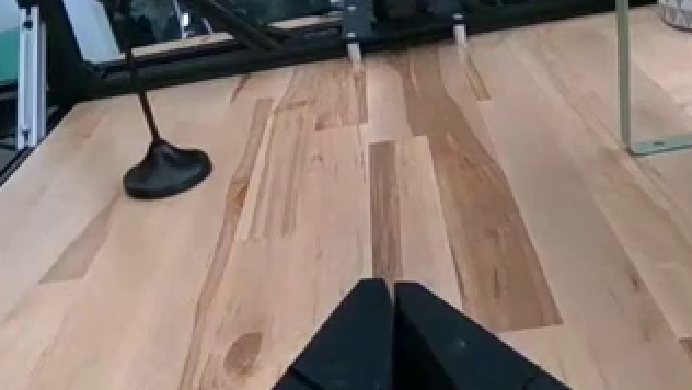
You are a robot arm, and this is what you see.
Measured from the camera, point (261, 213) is 486 mm away.
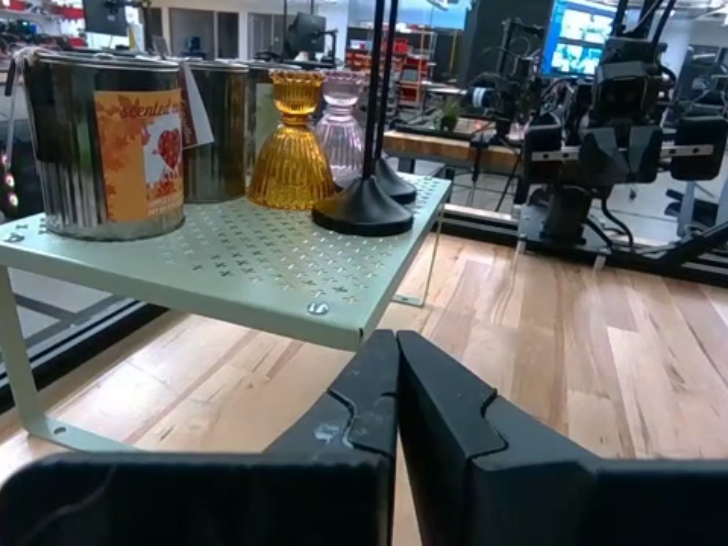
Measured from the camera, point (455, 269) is 615 mm away.
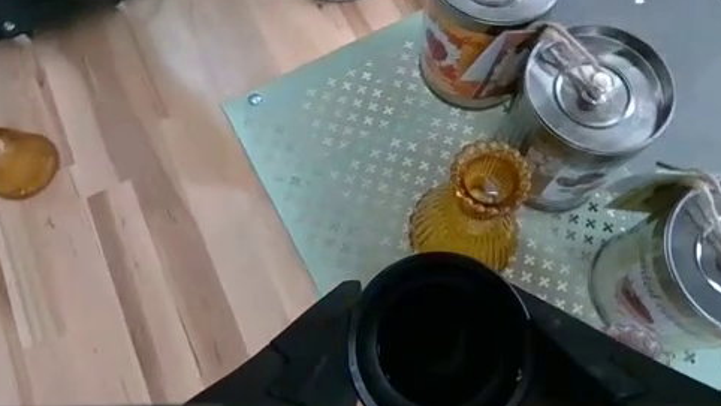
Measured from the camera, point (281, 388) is 61 mm away.
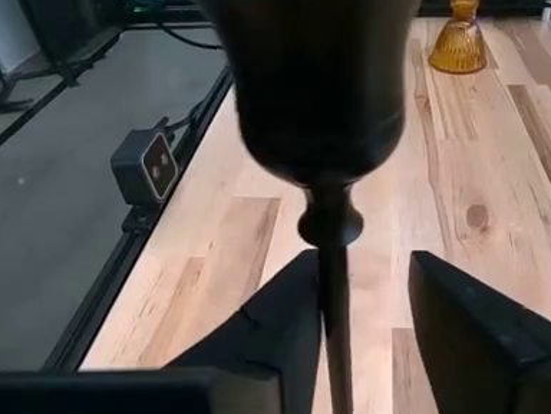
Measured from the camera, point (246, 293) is 326 mm away.
